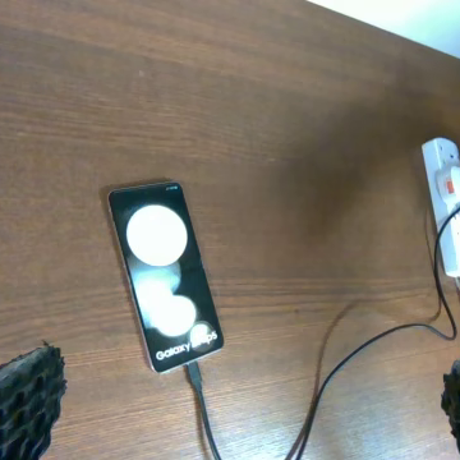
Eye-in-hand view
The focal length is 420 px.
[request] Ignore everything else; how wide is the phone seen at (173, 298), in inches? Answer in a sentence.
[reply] Measured across, the phone seen at (173, 298) comes to 2.7 in.
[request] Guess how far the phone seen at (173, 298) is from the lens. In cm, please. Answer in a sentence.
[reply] The phone seen at (173, 298) sits 37.6 cm from the camera.
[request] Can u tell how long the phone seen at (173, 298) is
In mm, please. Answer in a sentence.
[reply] The actual length of the phone seen at (173, 298) is close to 165 mm.
